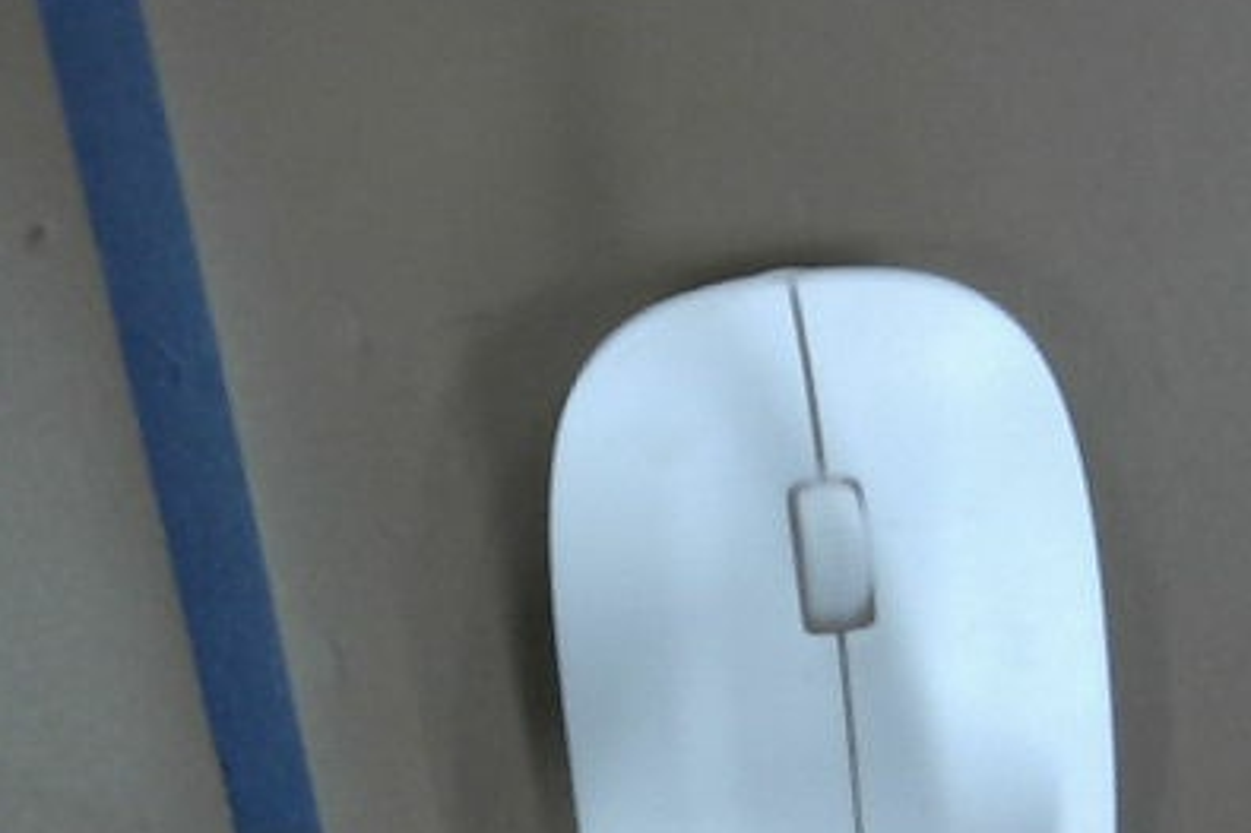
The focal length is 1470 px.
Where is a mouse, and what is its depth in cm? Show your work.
Pixel: (831, 628)
Opposite edges: (569, 745), (1107, 691)
Size in pixels = √((1107 − 569)² + (745 − 691)²) = 541 px
Physical size ≈ 5.5 cm
Depth = focal length × physical size / size in pixels = 1470 × 5.5 / 541 = 14.9 cm
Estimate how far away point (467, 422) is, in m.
0.159
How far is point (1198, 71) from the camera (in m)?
0.157
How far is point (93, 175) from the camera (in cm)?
14.8
